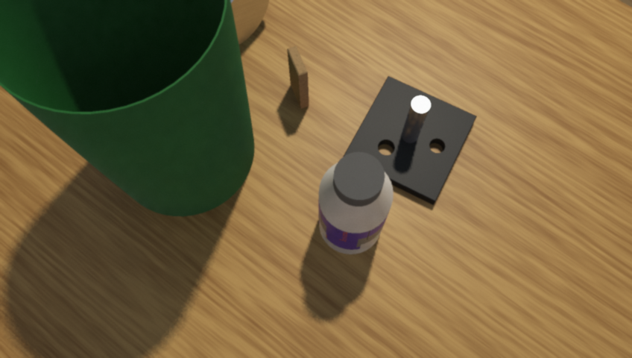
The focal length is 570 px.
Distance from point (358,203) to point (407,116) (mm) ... 109
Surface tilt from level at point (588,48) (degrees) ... 0
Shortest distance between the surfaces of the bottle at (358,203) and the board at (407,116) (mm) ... 19
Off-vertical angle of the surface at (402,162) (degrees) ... 90
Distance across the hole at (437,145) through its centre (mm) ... 12
